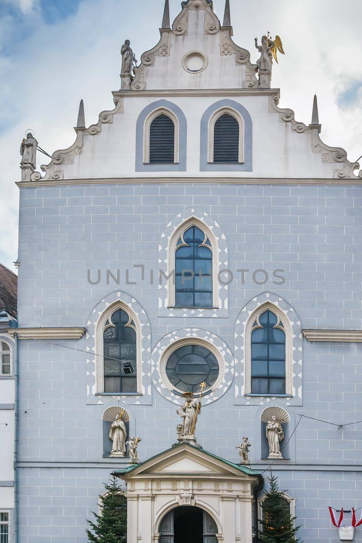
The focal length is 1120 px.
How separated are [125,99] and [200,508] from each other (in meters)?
12.7

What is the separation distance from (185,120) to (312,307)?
687cm

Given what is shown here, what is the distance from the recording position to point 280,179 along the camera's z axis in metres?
33.5

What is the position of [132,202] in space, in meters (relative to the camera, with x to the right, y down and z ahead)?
(-1.46, -2.06, 33.73)

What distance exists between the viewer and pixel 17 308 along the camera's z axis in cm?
3386

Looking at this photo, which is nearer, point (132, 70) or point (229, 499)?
point (229, 499)

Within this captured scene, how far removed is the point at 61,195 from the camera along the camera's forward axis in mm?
34018

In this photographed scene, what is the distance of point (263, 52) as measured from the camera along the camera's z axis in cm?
3439

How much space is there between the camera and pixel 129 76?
34.6 meters

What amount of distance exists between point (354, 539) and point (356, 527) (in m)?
0.34

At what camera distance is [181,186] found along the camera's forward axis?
33758 millimetres

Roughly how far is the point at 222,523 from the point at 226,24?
15.3 meters

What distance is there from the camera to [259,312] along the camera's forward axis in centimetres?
3311

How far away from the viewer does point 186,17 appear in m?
35.0

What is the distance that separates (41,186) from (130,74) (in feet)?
14.5

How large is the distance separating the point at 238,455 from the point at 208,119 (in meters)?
10.1

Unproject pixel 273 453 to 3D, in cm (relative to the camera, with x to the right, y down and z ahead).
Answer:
(265, 520, 3213)

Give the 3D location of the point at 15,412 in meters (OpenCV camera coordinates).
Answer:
(-4.84, 4.14, 32.88)

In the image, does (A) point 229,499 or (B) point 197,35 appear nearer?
(A) point 229,499

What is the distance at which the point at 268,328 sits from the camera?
33.1 m
